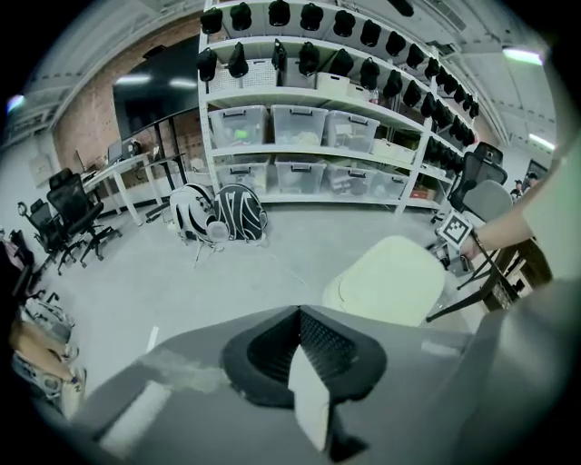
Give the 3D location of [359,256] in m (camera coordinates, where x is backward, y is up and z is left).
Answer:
(-0.921, -0.149, -0.474)

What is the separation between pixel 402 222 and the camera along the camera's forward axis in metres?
1.321

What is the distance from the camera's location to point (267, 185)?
4.155 feet

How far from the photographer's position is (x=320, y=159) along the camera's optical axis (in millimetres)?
1113

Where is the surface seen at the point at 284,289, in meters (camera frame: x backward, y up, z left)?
(-0.725, -0.295, 0.051)

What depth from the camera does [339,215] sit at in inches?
51.82

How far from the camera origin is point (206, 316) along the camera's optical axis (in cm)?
57.2

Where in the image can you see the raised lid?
[390,277]

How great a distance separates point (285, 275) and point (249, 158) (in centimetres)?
104.7

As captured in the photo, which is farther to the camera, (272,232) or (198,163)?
(198,163)

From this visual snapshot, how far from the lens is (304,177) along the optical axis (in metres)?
1.124

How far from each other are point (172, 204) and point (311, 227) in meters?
1.079

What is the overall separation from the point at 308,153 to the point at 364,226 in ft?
2.829

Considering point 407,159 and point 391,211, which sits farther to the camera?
point 391,211

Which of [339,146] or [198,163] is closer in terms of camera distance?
[339,146]

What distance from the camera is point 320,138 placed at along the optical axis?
965 millimetres

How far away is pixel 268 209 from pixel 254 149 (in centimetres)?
57.9

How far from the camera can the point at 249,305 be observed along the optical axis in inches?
25.33
